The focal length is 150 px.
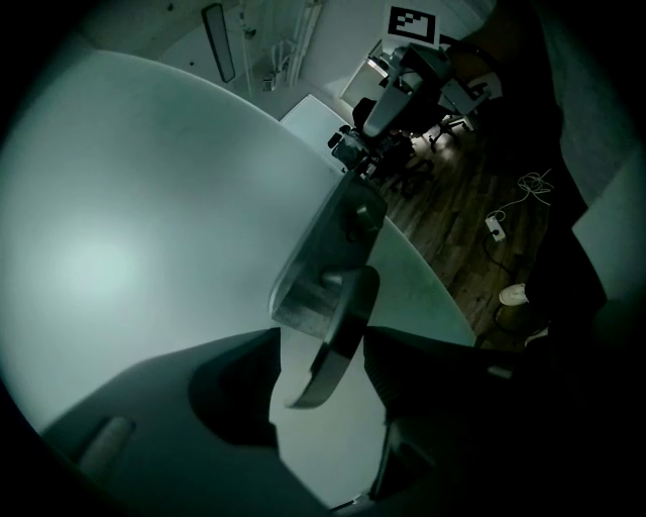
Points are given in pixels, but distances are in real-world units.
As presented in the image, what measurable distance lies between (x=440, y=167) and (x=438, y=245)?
1107mm

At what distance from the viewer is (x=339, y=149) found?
2.522 m

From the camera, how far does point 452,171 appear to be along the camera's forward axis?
1189mm

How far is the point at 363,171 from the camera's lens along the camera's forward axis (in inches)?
99.09

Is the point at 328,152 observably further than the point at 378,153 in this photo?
Yes

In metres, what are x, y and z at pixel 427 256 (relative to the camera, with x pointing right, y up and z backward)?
(0.827, -0.005, -1.081)

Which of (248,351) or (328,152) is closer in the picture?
(248,351)

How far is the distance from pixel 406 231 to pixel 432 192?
530mm

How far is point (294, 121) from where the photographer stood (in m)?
2.495

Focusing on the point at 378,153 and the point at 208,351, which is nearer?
the point at 208,351

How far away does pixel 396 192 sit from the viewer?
6.188 ft

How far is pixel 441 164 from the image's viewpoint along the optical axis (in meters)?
1.364

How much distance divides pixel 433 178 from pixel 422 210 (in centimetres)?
48.7

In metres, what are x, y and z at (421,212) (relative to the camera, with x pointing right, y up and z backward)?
(0.984, 0.444, -1.355)

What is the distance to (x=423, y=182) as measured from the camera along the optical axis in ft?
4.935

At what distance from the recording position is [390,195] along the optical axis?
6.533ft

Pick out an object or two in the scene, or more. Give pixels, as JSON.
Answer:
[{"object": "lever handle", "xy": [338, 328]}]

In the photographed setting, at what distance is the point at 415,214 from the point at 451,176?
1.911 ft
